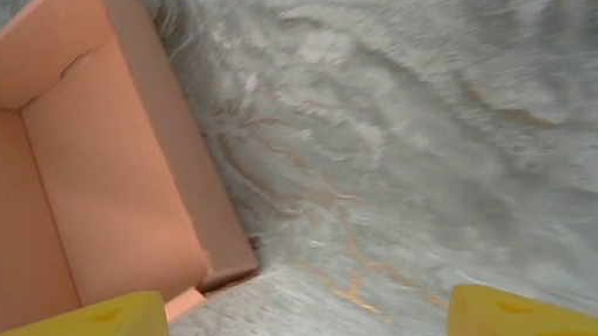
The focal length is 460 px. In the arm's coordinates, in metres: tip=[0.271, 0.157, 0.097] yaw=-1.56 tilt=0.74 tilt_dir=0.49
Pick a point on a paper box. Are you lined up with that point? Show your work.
Paper box: pixel (79, 173)
Spot straight below the gripper: (394, 270)
Error right in the picture ≈ -0.161 m
Error up in the picture ≈ 0.047 m
Picture right, in the arm's axes = (cos(yaw), sin(yaw)) = (cos(-1.56), sin(-1.56)) = (0.011, -1.000)
Picture up, in the arm's axes = (-sin(yaw), cos(yaw)) = (1.000, 0.011)
Move = error right · picture right + error up · picture up = -0.161 · (0.011, -1.000) + 0.047 · (1.000, 0.011) = (0.045, 0.162) m
Target = tip + move = (0.271, 0.157) + (0.045, 0.162) = (0.316, 0.319) m
Length of the move = √(0.045² + 0.162²) = 0.168 m
Lined up (within 0.02 m)? 0.168 ≥ 0.02, so no
